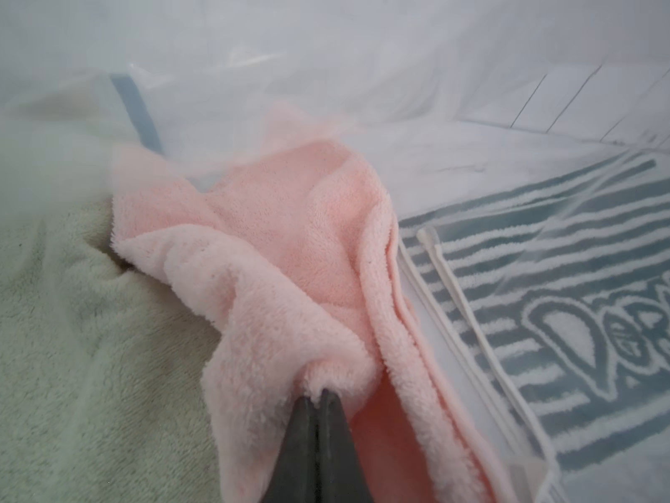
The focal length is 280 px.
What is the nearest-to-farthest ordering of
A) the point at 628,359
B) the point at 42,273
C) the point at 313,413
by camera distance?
the point at 313,413, the point at 42,273, the point at 628,359

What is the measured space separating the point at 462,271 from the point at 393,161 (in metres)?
0.141

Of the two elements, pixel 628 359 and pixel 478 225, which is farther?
pixel 478 225

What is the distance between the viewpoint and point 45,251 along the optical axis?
166 mm

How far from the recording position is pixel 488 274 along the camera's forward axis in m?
0.219

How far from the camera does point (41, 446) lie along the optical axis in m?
0.126

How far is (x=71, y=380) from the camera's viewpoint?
142mm

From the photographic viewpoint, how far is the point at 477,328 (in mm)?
191

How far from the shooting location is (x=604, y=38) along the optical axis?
1.055ft

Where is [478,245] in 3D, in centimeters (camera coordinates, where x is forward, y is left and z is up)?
(23.7, -11.5, 0.4)

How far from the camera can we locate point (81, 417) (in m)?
0.131

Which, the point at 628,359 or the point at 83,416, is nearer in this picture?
the point at 83,416

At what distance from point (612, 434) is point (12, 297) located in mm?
357

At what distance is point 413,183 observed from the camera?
0.288 meters

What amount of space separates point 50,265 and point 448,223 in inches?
11.33

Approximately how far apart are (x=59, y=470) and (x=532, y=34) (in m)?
0.506

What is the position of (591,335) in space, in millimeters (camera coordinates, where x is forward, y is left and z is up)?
(199, -171, -52)
